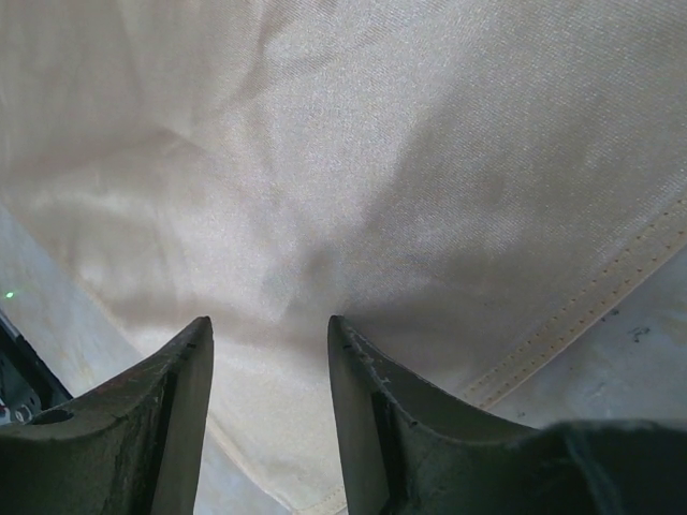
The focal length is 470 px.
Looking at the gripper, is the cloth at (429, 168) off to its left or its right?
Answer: Right.
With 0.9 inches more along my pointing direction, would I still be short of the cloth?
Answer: No.
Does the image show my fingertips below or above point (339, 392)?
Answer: Above.
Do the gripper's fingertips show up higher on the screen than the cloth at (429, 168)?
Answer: No.
